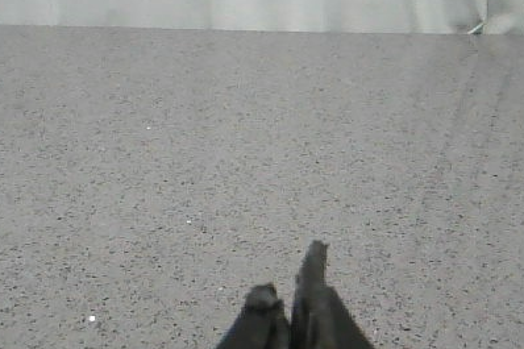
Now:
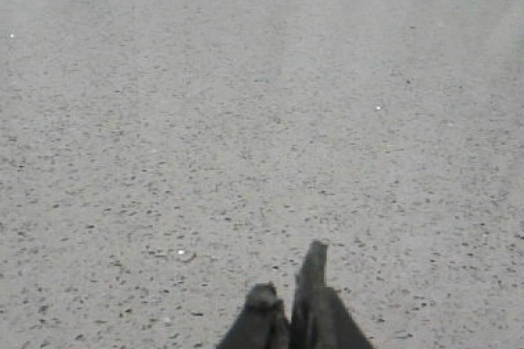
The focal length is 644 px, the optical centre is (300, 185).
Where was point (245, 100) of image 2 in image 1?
[174, 208]
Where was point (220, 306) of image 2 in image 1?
out of view
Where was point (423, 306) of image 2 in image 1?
out of view
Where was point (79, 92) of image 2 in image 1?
[26, 225]
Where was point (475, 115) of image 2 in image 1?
[374, 192]
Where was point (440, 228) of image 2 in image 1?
hidden
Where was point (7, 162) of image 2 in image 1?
out of view
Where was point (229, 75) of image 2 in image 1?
[158, 179]
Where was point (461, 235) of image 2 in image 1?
hidden
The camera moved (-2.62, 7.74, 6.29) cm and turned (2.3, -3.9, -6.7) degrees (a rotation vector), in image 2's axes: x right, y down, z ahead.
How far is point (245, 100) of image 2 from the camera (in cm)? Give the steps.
Same point in image 1: (174, 208)
Lens distortion: small
Corrected for the turn = (174, 208) rotated by (-2.3, 3.9, 6.7) degrees = (215, 221)
Shift in y = 221 - 100 = 121 px
Pixels from centre = 221 - 185 = 36 px
Depth = (focal length × move down - pixels from centre × move ahead) / shift = (644 × 7.74 - 36 × 6.29) / 121 = (4984.56 - 226.44) / 121 = 4758.12 / 121 = 39.3 cm
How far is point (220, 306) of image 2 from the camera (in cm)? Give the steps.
Same point in image 1: out of view, so can't triangulate
Estimated depth ≈ 22.3 cm
